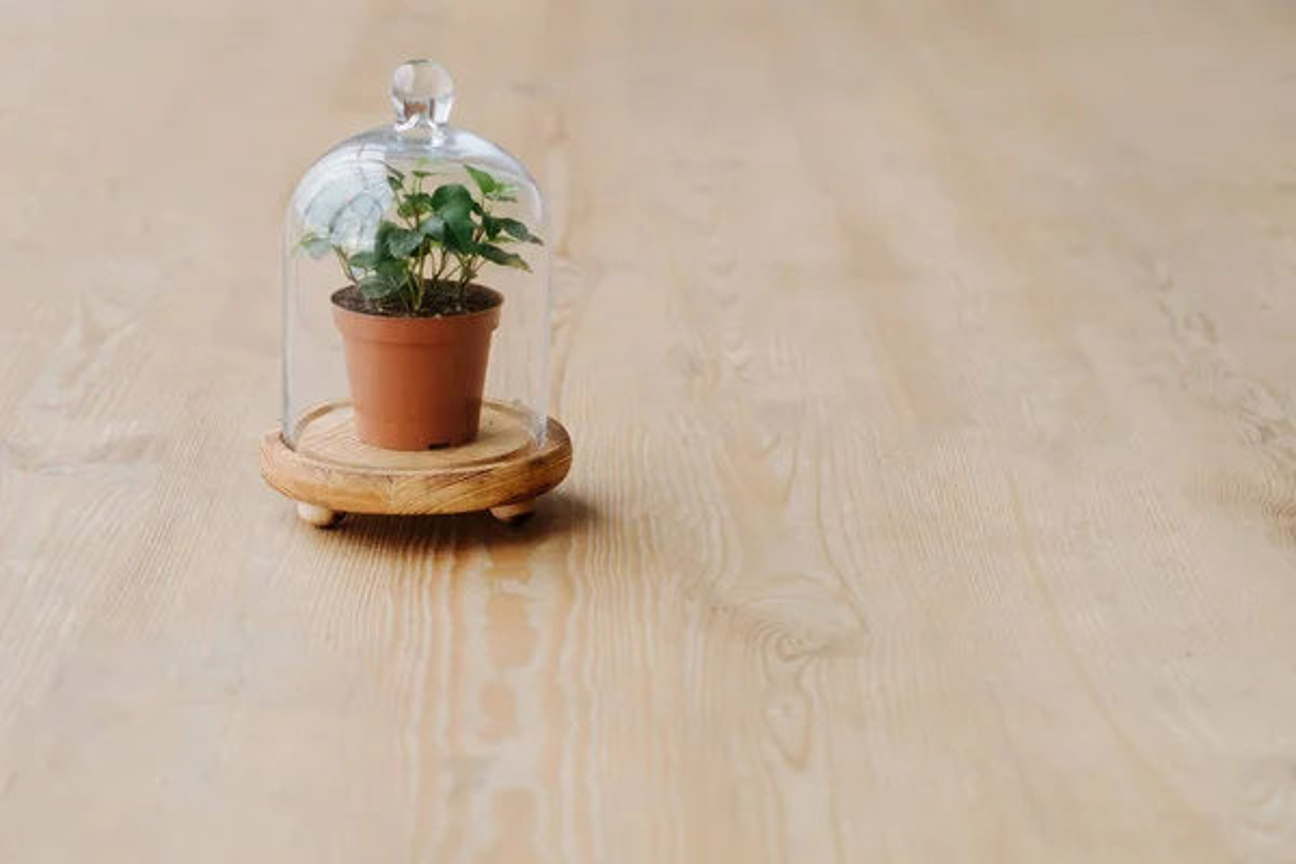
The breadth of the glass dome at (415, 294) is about 0.11 m.
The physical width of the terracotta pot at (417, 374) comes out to 0.06 m.
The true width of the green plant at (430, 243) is 0.08 m.
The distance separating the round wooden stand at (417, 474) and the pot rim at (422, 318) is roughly 0.07 m.
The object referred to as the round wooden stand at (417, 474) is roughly 0.13 m long.
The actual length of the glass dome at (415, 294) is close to 0.17 m.
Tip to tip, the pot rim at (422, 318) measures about 0.07 m.
